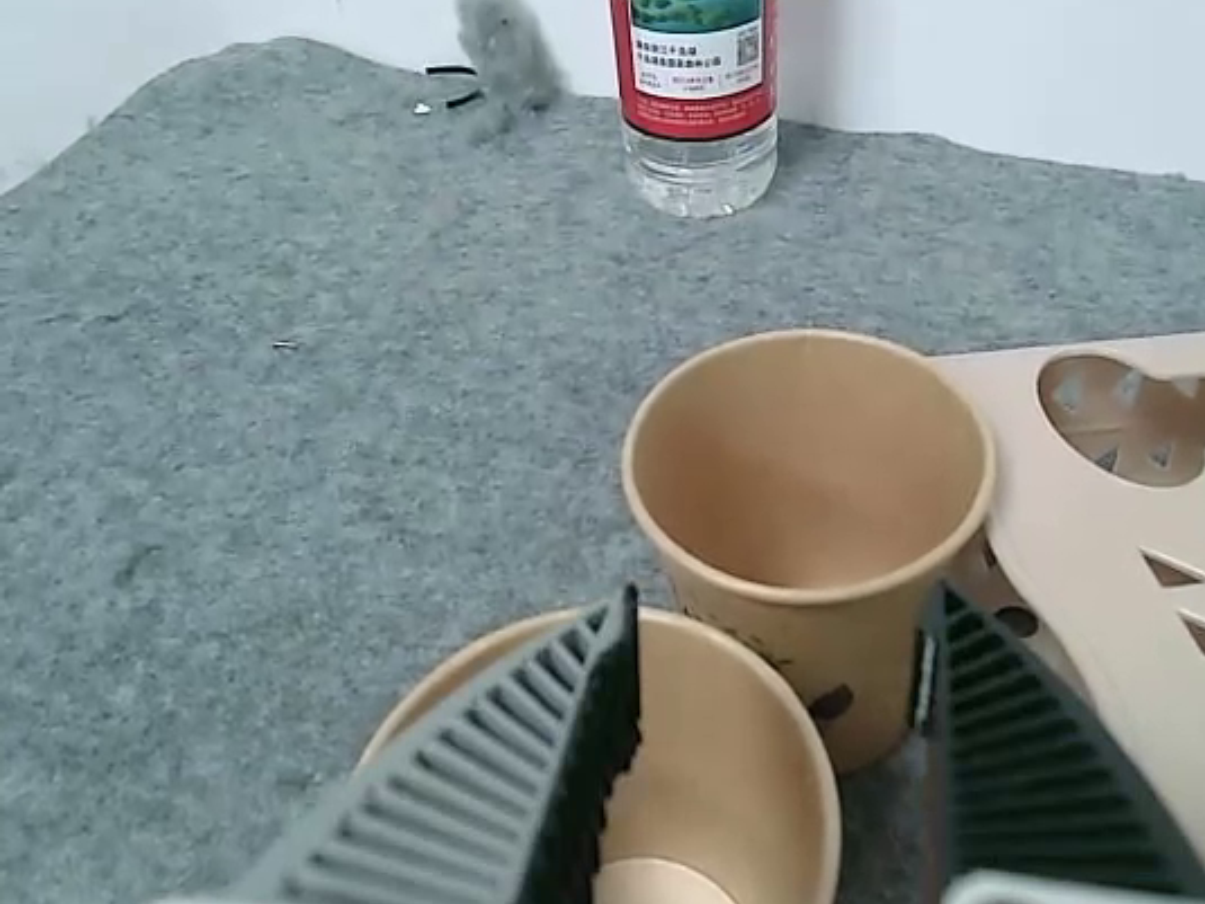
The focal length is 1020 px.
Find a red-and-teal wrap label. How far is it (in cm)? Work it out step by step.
Position in the image: (694, 1)
Edges: (613, 19), (773, 19)
Size in the image = 773 - 613 = 160 px
Real size ~ 5.4 cm
Depth = focal length * real size / size in the image = 1020 * 5.4 / 160 = 34.4 cm
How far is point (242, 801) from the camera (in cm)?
22.2
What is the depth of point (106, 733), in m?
0.231
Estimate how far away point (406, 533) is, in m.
0.273
